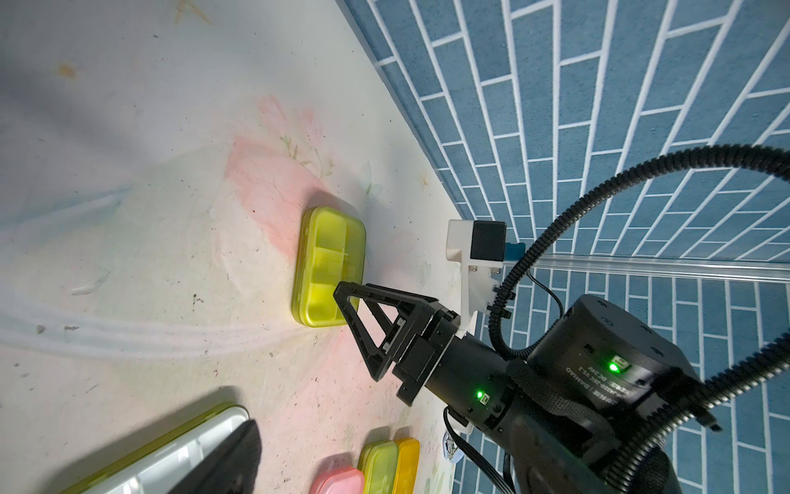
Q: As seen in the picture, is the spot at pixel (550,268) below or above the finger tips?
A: above
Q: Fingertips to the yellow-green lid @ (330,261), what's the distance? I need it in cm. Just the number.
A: 17.2
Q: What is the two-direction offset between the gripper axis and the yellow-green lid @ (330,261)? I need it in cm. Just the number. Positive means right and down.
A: [-5.0, 2.3]
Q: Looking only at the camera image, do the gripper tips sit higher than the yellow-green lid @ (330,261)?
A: no
